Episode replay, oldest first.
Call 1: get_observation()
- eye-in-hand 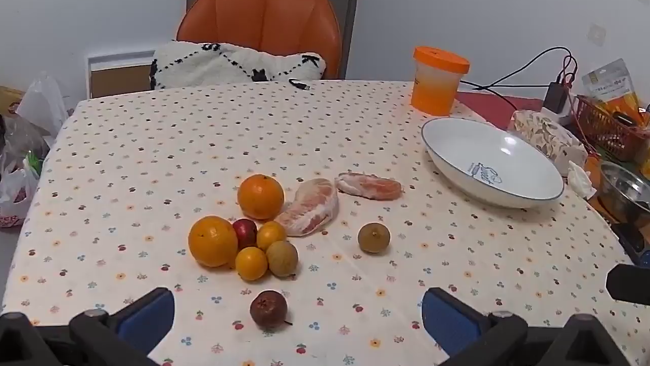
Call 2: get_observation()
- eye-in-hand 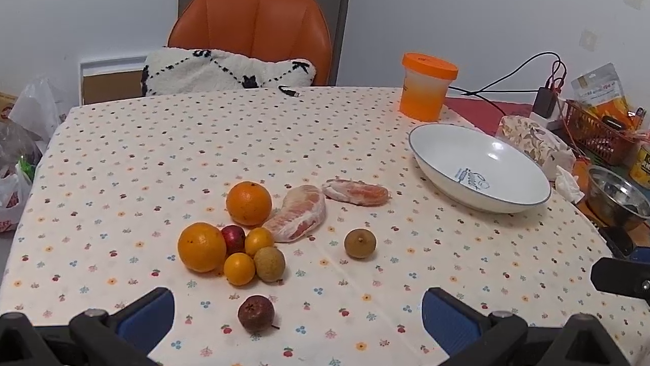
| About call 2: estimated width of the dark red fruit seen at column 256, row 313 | 2.5 cm |
